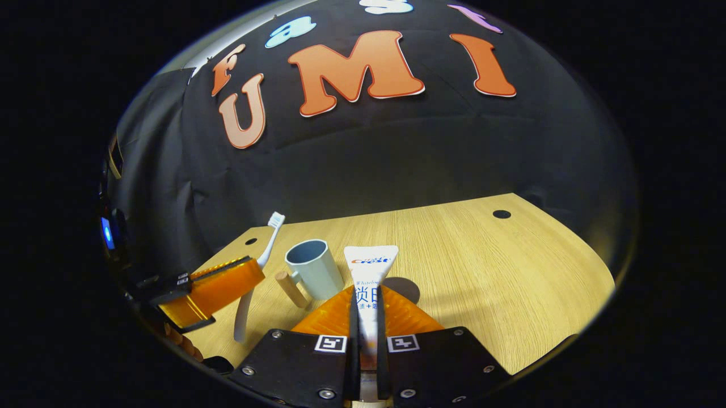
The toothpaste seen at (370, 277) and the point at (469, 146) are 47.9 cm apart.
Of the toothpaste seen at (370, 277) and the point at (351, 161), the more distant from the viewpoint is the point at (351, 161).
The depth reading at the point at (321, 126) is 47.4 cm.
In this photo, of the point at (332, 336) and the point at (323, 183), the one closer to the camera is the point at (332, 336).
